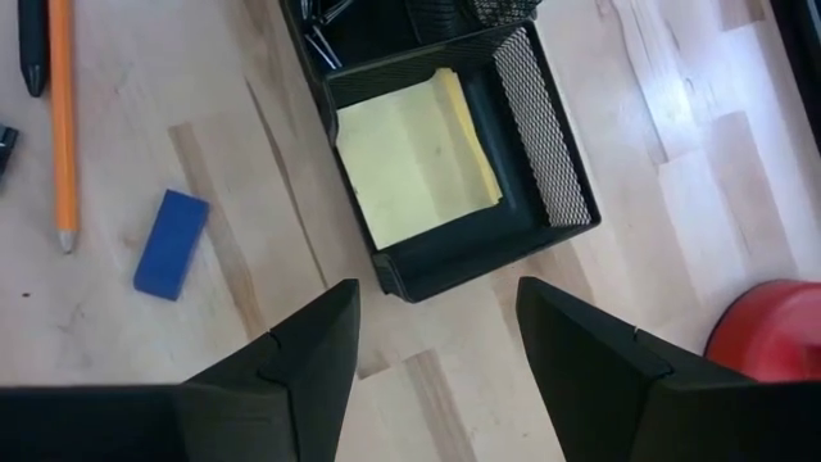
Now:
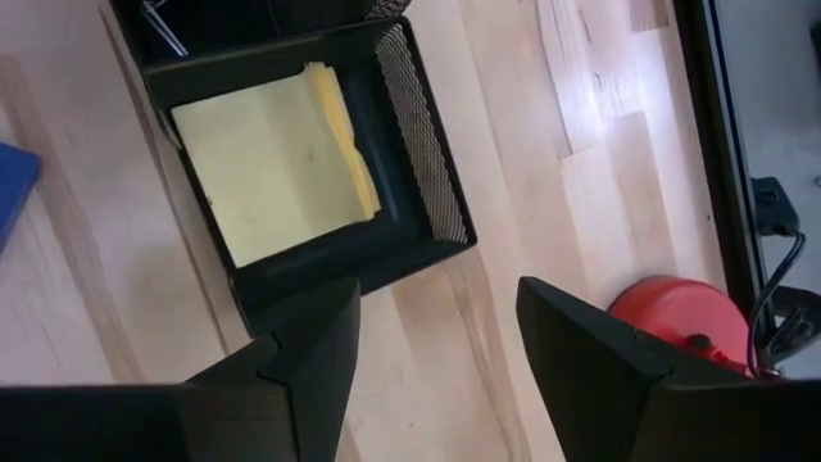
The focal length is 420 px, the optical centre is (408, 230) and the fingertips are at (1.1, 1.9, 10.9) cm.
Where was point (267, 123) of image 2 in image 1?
[402, 123]
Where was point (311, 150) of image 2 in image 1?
[438, 146]
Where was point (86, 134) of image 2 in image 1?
[240, 180]
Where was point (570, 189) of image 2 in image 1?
[668, 196]
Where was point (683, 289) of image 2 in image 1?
[807, 293]
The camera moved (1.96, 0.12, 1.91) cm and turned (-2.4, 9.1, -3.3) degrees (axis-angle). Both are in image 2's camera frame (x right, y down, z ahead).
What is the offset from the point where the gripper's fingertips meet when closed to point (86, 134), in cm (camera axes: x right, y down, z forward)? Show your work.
In image 1: (240, 180)
Lens distortion: small
Corrected for the turn = (240, 180) rotated by (2.4, -9.1, 3.3) degrees = (159, 145)
Shift in x = 159 - 86 = 73 px
Pixels from centre = 159 - 408 = -249 px
Depth = (focal length * move right - pixels from centre * move ahead) / shift = (420 * 1.96 - (-249) * 1.91) / 73 = (823.2 - (-475.59)) / 73 = 1298.79 / 73 = 17.8 cm
Right of the camera ~ -13.9 cm
Down from the camera ~ -4.1 cm
From the fingertips = (right, down, depth) - fingertips = (-13.9, -4.1, 17.8) - (1.1, 1.9, 10.9) = (-15.0, -6.0, 6.9) cm
Between the fingers? no
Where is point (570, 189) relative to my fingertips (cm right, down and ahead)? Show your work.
In image 1: (668, 196)
Lens distortion: small, but the point shifts too little to triangulate reliably
Depth ~ 27.2 cm
Right of the camera = (x - centre x) * depth / focal length = (570 - 408) * 27.2 / 420 = 10.5 cm
Down from the camera = (y - centre y) * depth / focal length = (189 - 230) * 27.2 / 420 = -2.7 cm
From the fingertips = (right, down, depth) - fingertips = (10.5, -2.7, 27.2) - (1.1, 1.9, 10.9) = (9.4, -4.6, 16.3) cm
Between the fingers? no
